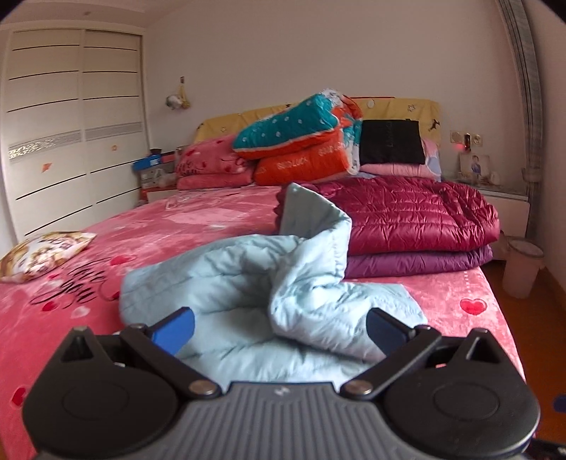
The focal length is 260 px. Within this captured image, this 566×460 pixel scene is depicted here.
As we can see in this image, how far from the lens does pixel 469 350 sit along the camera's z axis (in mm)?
67

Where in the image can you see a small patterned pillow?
(42, 251)

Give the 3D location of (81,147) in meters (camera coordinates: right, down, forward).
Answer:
(-1.766, -0.886, 1.702)

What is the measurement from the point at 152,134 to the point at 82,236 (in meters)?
2.017

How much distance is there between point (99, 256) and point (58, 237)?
20.5 centimetres

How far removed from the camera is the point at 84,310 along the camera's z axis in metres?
0.410

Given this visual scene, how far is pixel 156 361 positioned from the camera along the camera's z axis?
70 mm

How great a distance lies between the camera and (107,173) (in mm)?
2018

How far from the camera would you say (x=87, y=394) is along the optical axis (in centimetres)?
4.7

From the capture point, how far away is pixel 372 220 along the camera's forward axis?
0.459 meters

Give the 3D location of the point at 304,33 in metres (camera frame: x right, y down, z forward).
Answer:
(0.165, -1.589, 1.477)

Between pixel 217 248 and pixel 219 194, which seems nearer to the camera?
pixel 217 248

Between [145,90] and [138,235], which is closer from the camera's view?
[138,235]

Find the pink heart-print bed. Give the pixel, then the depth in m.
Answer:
(176, 226), 0.891 m

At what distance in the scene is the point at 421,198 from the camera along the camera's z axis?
0.518m

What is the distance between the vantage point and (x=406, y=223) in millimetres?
446

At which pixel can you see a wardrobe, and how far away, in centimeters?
[71,134], 157.6 centimeters

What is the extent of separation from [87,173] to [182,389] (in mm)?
2551

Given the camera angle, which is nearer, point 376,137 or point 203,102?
point 376,137

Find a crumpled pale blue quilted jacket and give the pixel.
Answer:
(247, 283)

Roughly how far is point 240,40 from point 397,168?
1650 millimetres
